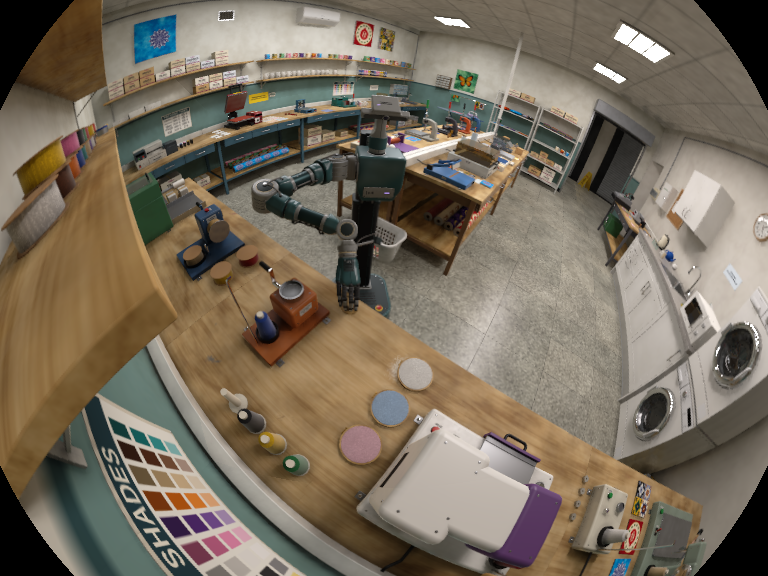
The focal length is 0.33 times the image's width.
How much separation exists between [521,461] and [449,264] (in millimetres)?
1815

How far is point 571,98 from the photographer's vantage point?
340.7cm

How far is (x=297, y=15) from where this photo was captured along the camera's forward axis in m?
2.145

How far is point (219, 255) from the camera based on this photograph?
97.8cm

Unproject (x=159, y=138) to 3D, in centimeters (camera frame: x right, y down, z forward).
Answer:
(-291.6, -194.2, 197.3)

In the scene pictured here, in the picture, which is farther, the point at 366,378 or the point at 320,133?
the point at 320,133

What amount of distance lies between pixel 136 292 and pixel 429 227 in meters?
2.473

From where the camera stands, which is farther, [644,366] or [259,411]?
[644,366]

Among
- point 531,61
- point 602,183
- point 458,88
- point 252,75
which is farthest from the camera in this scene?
point 602,183

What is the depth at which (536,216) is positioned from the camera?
11.770 ft

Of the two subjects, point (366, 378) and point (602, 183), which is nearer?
point (366, 378)

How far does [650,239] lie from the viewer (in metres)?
2.134

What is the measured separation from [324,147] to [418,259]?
11.221 feet

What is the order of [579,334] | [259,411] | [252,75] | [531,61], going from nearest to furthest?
[259,411] → [579,334] → [252,75] → [531,61]

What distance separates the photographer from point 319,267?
2168mm

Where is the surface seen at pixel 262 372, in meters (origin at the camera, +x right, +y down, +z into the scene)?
(-0.379, 0.263, 0.703)

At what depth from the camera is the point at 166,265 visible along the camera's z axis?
3.011ft

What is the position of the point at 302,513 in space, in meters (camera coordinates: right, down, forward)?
(-0.210, 0.581, 0.451)

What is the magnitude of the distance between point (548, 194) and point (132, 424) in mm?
6370

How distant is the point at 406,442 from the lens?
627mm

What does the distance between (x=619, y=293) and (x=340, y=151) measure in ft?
13.110

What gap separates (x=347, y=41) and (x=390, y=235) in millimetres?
4368

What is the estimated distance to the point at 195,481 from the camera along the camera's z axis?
29.1 cm
